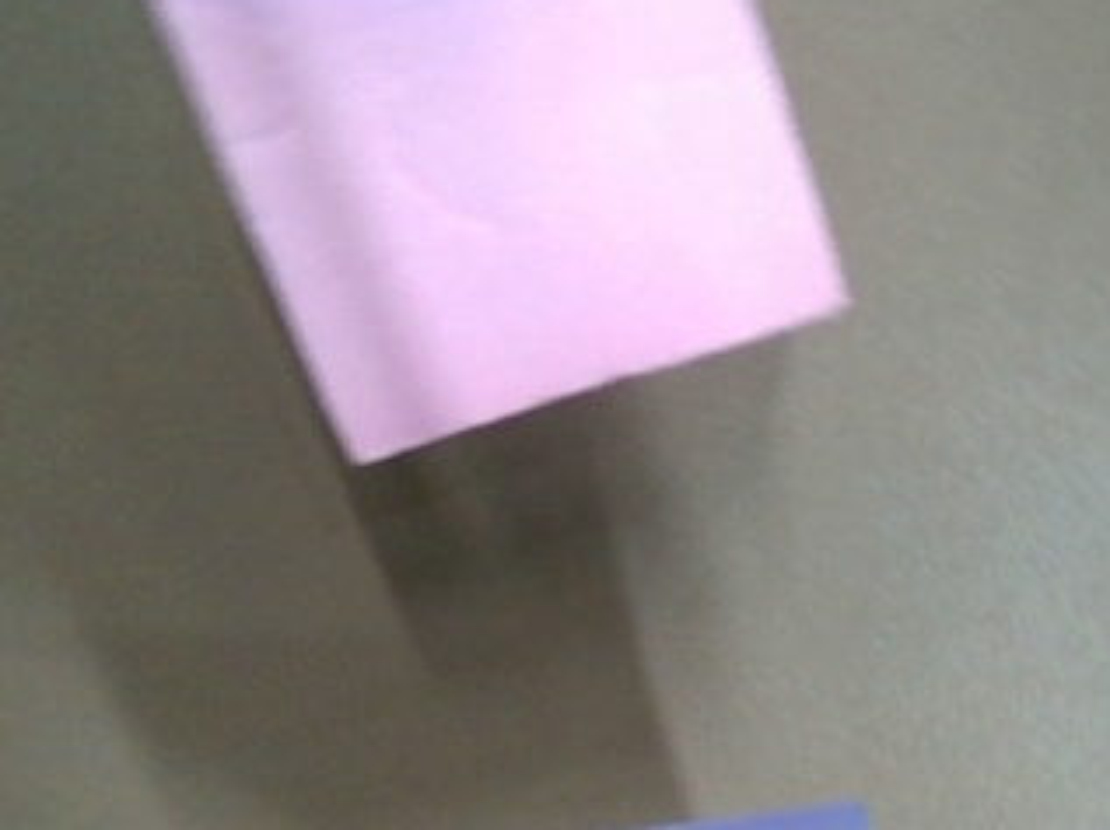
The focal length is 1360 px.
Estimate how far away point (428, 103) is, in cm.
14.6
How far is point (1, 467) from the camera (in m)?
0.206
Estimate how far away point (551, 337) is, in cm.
15.1
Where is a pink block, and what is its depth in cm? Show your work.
Pixel: (467, 40)
Edge pixels: (235, 201), (757, 18)
Size in the image = √((757 − 235)² + (201 − 18)²) = 553 px
True size ≈ 6.0 cm
Distance from the camera = focal length × true size ÷ size in the image = 1360 × 6.0 ÷ 553 = 14.8 cm
